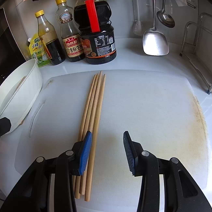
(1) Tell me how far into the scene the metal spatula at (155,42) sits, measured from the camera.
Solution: roughly 9.5 in
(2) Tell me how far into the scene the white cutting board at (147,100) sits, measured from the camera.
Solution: roughly 6.5 in
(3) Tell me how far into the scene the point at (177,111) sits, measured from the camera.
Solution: roughly 5.7 in
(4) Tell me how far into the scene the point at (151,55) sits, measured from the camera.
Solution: roughly 10.8 in
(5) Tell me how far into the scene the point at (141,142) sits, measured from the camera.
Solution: roughly 5.0 in
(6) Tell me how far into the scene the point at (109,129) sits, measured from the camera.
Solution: roughly 5.8 in
